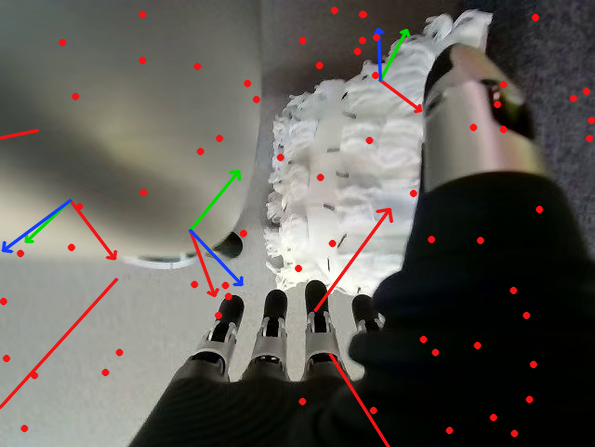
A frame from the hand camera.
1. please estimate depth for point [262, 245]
Approximately 52.7 cm.
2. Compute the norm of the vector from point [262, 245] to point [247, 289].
Approximately 8.5 cm.
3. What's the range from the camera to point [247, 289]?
Approximately 52.5 cm.
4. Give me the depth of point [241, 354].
Approximately 53.3 cm.
